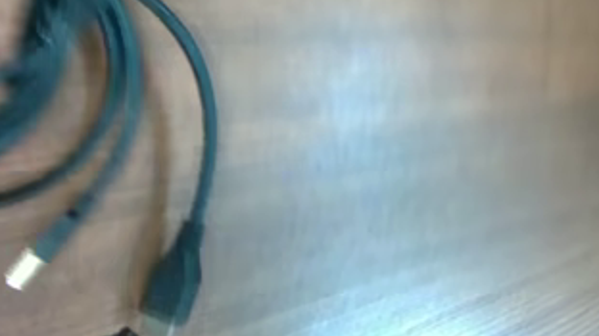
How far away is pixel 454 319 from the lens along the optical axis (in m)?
0.393

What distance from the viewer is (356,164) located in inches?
13.17

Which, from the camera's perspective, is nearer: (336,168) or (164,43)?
(164,43)

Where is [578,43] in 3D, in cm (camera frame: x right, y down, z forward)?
(20.5, -9.2, 43.1)

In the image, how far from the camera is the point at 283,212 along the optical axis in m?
0.314

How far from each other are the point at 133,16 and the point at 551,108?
0.293 metres

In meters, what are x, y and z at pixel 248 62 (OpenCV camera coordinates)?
(-0.022, -0.049, 0.293)

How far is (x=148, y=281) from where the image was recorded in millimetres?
282

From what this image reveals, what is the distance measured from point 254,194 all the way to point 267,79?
0.180ft

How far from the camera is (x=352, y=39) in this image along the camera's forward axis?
0.323m

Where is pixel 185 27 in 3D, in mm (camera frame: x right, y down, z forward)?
(-47, -60, 275)

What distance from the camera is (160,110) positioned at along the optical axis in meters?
0.275

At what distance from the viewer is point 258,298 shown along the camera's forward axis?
1.026 ft

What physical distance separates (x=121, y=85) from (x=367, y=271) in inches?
6.48

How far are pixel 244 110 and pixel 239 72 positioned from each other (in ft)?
0.058

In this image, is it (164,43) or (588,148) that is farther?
(588,148)

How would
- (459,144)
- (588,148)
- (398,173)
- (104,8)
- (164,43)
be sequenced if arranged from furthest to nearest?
(588,148) → (459,144) → (398,173) → (164,43) → (104,8)

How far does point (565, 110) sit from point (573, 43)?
50 millimetres

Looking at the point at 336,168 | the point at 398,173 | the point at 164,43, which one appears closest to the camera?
the point at 164,43

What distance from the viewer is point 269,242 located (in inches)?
12.28

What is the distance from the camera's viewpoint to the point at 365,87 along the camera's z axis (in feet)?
1.086

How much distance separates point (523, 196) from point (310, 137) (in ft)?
0.602

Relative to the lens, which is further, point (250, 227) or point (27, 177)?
point (250, 227)
